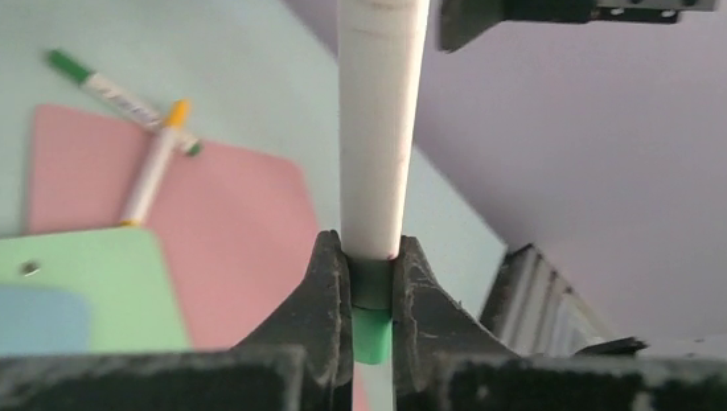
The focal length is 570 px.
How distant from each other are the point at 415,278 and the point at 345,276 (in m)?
0.014

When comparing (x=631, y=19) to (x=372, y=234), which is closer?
(x=372, y=234)

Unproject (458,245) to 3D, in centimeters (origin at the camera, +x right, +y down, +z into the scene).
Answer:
(10.4, 4.3, 62.3)

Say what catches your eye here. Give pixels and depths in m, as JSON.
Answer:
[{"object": "yellow-capped marker", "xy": [153, 159], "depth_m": 0.402}]

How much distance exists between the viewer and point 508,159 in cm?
69.5

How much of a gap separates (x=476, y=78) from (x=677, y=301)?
1.222 ft

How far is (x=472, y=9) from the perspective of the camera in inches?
7.65

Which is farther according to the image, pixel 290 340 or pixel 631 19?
pixel 631 19

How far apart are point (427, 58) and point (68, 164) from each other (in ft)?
1.426

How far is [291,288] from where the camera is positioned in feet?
1.422

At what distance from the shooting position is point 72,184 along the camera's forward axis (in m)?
0.367

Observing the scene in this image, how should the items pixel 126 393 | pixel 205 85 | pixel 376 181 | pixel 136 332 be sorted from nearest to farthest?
pixel 126 393 → pixel 376 181 → pixel 136 332 → pixel 205 85

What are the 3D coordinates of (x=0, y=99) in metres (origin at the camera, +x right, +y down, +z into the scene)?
(-0.233, -0.068, 0.370)

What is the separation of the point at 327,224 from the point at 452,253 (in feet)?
0.555

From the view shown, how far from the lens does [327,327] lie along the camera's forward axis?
88mm

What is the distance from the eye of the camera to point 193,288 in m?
0.379

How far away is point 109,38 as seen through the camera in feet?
1.499

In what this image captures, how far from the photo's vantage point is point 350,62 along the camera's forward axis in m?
0.088
